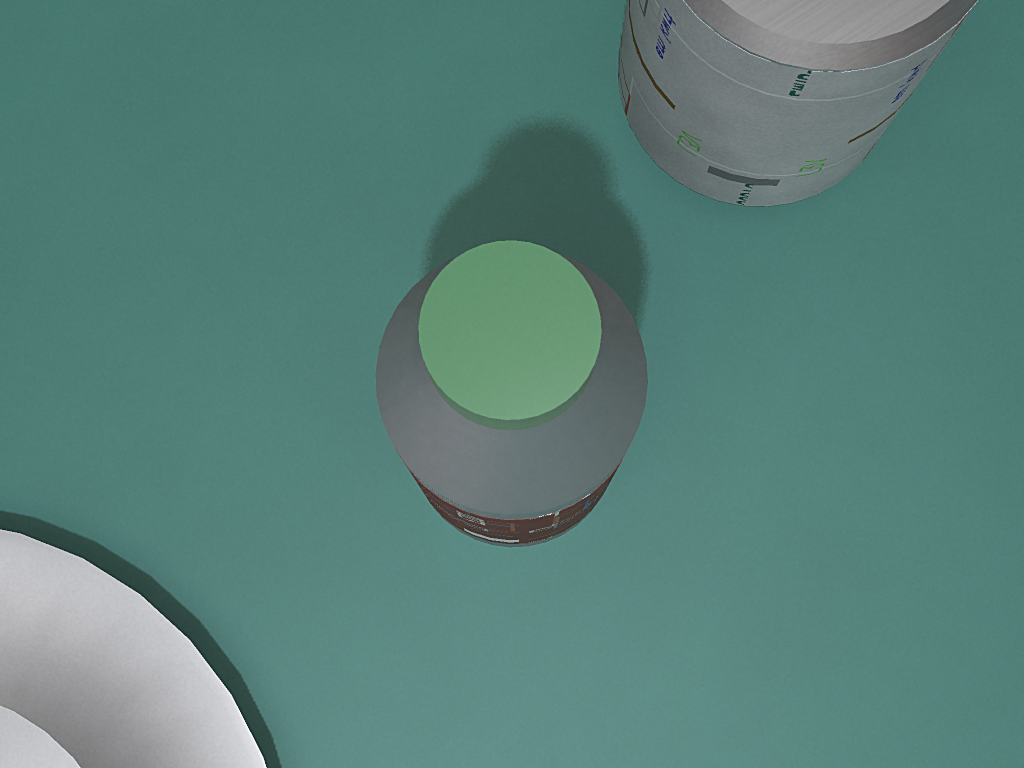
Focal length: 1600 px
Between pixel (858,29) and the bottle at (512,390), how far is it? Roughly is fine. Answer: 12 cm
How far away from the viewer does pixel (549,542) sit? Roughly is fine. Answer: 41 cm
Could you estimate how far the bottle at (512,390) is from the camera? Roughly is fine. Answer: 26 cm
Given 78 cm, is pixel (858,29) nearer the camera than that? Answer: yes
Give the depth of pixel (723,16) relative to the camera. Roughly is fine. Answer: 32 cm
i need the depth for pixel (663,537)
Roughly is fine. Answer: 41 cm
In this picture, how far from the camera is pixel (366,81)? Roughly is fine. Answer: 43 cm
